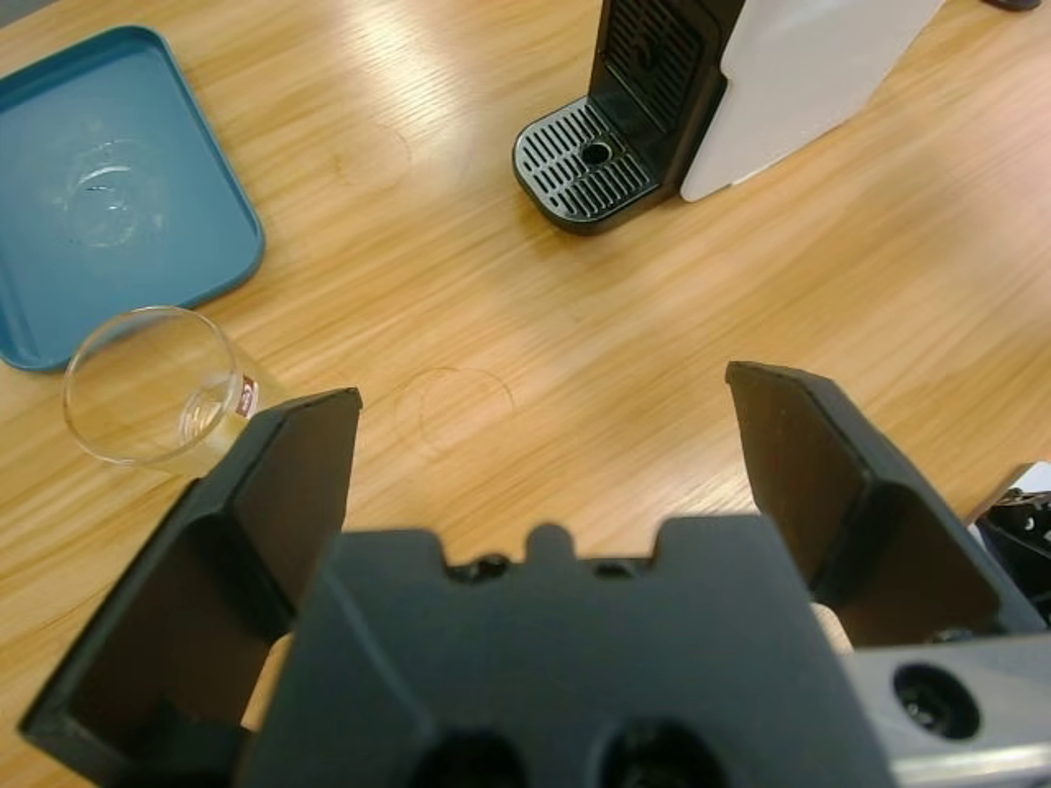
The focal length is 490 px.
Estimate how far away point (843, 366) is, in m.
0.327
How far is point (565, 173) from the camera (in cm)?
32.1
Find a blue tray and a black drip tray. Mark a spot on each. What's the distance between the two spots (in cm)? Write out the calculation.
Blue tray: at (125, 212), depth: about 31.8 cm
Black drip tray: at (578, 168), depth: about 32.2 cm
Offset across the image: about 30.2 cm
Depth offset = 32.2 - 31.8 = 0.4 cm
Distance = sqrt(offset across the image^2 + depth offset^2) = sqrt(30.2^2 + 0.4^2) = 30.2 cm
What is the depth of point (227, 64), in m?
0.353
